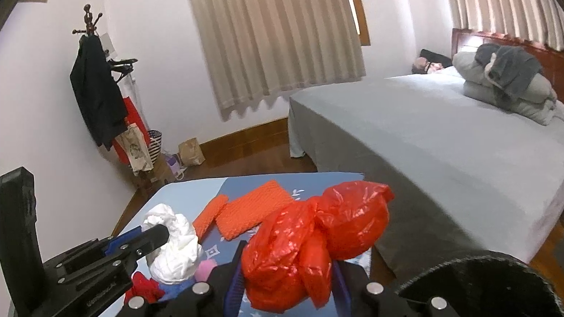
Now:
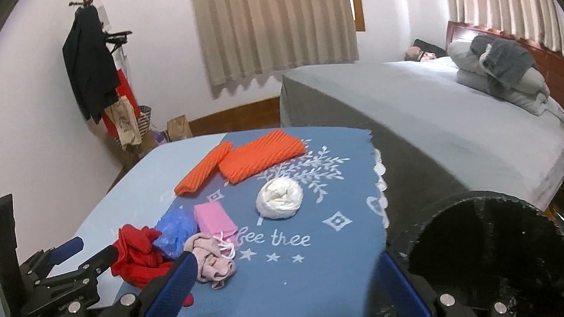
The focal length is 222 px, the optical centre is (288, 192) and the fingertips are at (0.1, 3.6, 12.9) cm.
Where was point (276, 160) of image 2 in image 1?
[267, 215]
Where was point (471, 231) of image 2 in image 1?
[451, 292]
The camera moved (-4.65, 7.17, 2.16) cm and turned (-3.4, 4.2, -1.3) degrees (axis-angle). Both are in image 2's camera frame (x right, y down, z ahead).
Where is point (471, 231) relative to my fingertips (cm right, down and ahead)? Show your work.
In image 1: (451, 292)
Lens distortion: too large to triangulate
Depth by eye ≈ 21.0 cm
Right of the camera ≈ 23.6 cm
Down from the camera ≈ 5.0 cm
From the fingertips = (right, down, depth) - fingertips = (23.6, 5.0, 21.0) - (0.1, 3.6, 12.9) = (23.5, 1.4, 8.1) cm
Would closing now pinch that exact spot? no
